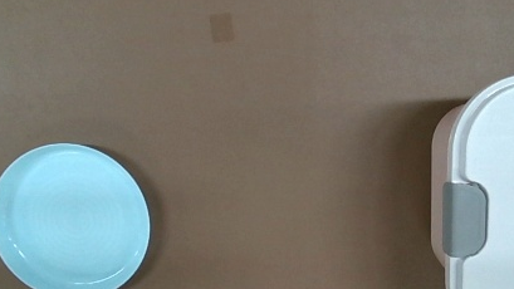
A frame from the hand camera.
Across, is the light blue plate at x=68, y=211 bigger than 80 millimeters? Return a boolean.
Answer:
true
